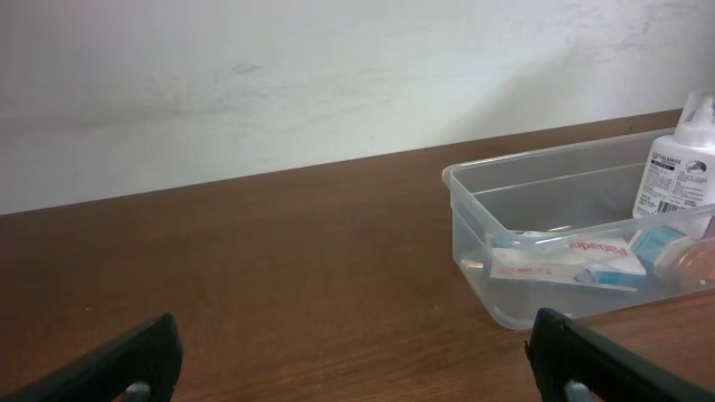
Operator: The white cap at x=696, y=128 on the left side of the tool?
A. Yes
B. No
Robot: B
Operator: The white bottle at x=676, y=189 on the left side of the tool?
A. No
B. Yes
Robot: A
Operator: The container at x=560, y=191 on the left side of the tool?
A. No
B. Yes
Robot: A
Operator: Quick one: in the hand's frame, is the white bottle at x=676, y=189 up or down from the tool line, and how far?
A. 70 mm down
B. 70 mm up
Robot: A
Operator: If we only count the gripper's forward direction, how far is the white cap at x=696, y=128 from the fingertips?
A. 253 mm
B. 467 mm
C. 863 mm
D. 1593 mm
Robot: A
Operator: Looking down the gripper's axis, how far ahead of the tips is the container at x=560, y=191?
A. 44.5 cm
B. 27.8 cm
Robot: B
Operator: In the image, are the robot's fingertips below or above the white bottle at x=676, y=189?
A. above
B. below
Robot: B
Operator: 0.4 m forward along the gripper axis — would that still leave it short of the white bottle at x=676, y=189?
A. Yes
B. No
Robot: B
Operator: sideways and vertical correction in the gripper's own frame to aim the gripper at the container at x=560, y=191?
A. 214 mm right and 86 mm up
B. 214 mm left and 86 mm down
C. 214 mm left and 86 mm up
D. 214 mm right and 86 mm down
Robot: D
